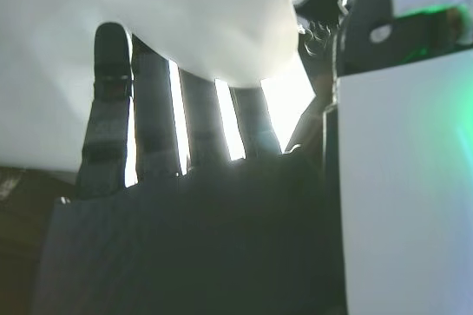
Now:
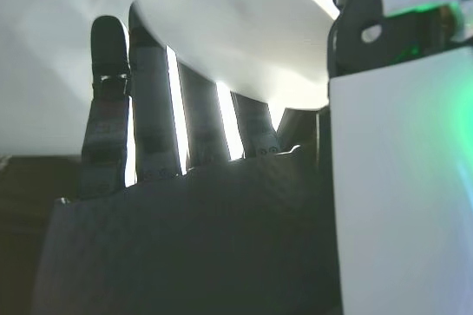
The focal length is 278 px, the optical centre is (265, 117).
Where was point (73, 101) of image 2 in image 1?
[69, 115]
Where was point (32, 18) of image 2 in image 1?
[39, 34]
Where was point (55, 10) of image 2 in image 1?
[62, 29]
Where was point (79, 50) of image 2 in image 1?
[80, 67]
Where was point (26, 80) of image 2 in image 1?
[26, 92]
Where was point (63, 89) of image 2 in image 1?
[61, 104]
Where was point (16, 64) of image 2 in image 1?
[19, 76]
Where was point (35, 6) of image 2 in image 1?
[43, 23]
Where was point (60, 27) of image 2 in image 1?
[65, 44]
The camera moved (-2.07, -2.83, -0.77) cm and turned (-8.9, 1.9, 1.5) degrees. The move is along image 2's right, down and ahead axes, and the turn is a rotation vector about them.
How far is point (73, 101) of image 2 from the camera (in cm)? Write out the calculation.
Same point in image 1: (69, 115)
Lens distortion: too large to triangulate
Depth ~ 34.6 cm
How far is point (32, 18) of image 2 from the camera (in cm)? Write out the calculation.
Same point in image 1: (39, 34)
Lens distortion: too large to triangulate
Depth ~ 29.9 cm
